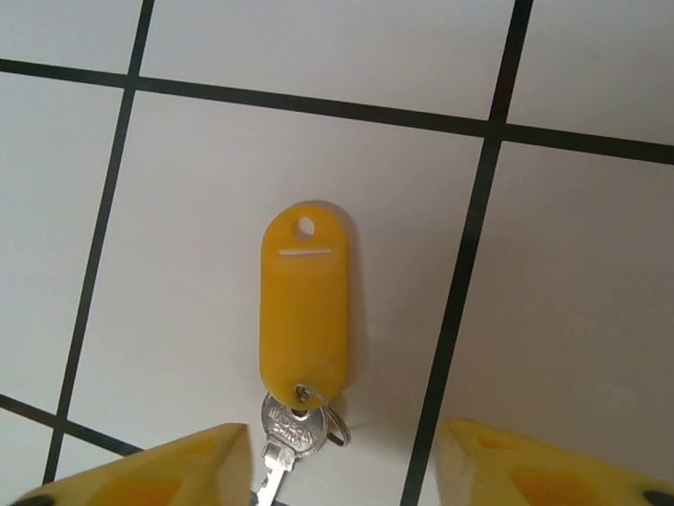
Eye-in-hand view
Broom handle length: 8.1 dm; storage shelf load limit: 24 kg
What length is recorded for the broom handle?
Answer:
8.1 dm
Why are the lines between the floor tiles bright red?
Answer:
The lines between the tiles are not red; they are dark, nearly black.
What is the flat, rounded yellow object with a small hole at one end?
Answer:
A plastic key tag
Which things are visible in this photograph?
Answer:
A yellow tag, a metal key, a ring, pale tiles and yellow gripper fingers
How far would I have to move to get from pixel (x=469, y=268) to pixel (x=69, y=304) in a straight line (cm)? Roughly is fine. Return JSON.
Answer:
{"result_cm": 11}
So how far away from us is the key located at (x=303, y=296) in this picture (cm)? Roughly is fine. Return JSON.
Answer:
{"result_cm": 12}
